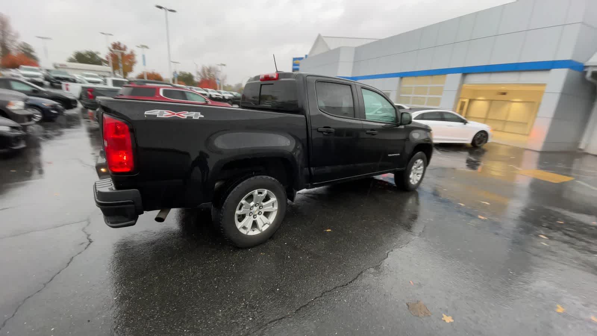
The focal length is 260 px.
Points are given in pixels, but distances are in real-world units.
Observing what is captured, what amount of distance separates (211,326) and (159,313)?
465 mm

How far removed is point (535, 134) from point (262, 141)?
47.2ft

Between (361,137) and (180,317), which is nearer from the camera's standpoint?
(180,317)

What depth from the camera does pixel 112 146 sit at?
224cm

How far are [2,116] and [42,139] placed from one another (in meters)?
0.99

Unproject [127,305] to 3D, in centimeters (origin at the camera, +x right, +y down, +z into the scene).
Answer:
(-145, 116, 224)

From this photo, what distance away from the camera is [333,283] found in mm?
2654

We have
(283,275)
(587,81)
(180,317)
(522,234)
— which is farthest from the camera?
(587,81)

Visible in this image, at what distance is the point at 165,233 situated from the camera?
3395mm

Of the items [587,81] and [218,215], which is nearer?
[218,215]

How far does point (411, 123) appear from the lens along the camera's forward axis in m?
4.93

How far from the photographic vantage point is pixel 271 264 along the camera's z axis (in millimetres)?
2891

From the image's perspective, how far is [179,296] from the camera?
237 cm

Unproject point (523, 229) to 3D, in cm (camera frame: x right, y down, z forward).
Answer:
(351, 96, 413)

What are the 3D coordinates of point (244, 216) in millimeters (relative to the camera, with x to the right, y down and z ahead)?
(-634, 564, 3086)

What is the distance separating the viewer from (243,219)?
10.0 feet

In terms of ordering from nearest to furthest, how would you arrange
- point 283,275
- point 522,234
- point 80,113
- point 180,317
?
1. point 180,317
2. point 283,275
3. point 522,234
4. point 80,113

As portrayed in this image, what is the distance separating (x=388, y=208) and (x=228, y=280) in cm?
303

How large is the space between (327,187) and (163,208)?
3.56 metres

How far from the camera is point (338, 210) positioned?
14.5ft

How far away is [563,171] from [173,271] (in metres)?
11.4

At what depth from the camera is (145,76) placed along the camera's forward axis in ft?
170

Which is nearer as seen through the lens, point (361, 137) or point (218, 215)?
point (218, 215)
